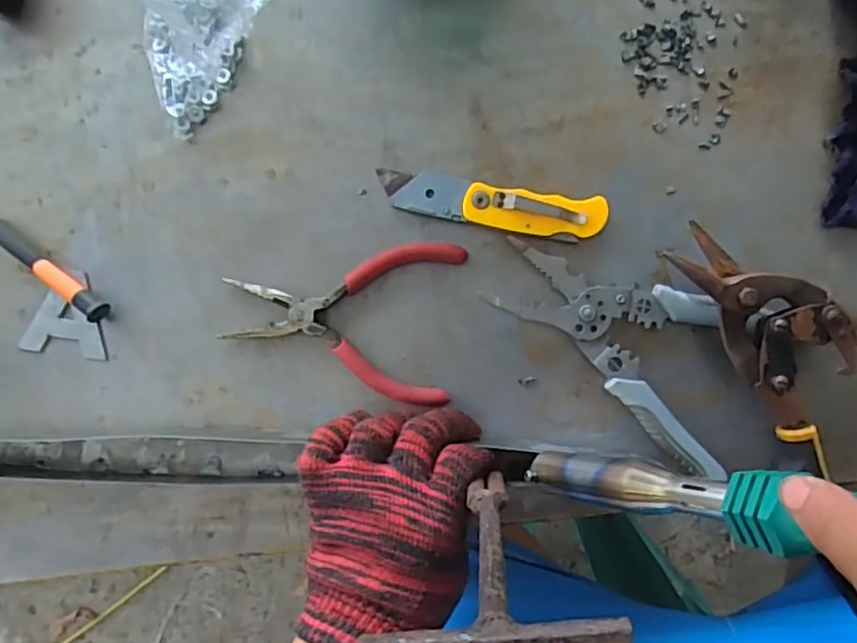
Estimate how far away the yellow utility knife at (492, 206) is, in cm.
40.6
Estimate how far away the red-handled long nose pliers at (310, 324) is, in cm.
40.4
